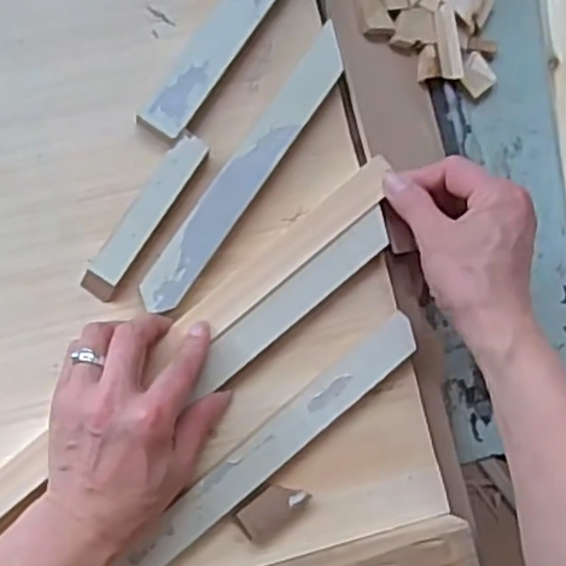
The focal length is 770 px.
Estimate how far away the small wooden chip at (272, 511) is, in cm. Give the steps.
Edges: (245, 536), (302, 489)
Physical span: about 5.2 cm
Span in the image = sqrt((302 - 245)^2 + (536 - 489)^2) = 74 px
Distance = focal length * physical span / span in the image = 770 * 5.2 / 74 = 54.1 cm
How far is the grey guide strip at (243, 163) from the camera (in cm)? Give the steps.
Edges: (337, 43), (147, 310)
Physical span: about 23.0 cm
Span in the image = sqrt((337 - 147)^2 + (310 - 43)^2) = 328 px
Distance = focal length * physical span / span in the image = 770 * 23.0 / 328 = 54.0 cm
